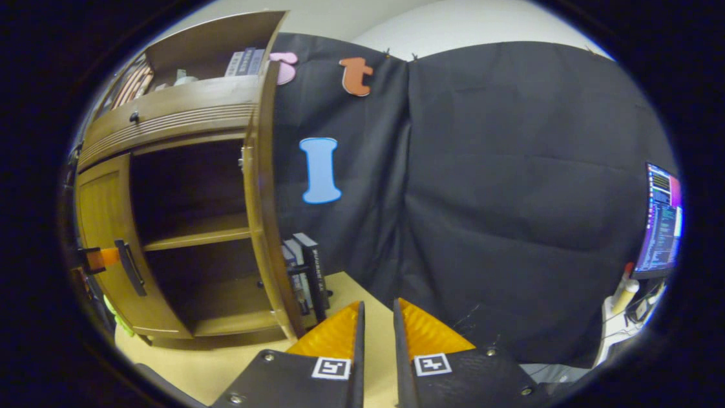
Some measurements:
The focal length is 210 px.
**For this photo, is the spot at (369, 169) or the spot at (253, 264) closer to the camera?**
the spot at (253, 264)

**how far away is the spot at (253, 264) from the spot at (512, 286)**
101.8 centimeters

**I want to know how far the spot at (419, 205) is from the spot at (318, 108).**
71.5 centimeters

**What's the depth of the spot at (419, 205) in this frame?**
100.9 centimeters

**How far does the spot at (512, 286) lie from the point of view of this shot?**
58.8 centimeters

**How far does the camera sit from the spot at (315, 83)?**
80.1 centimeters

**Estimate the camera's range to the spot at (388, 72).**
98.3 centimeters

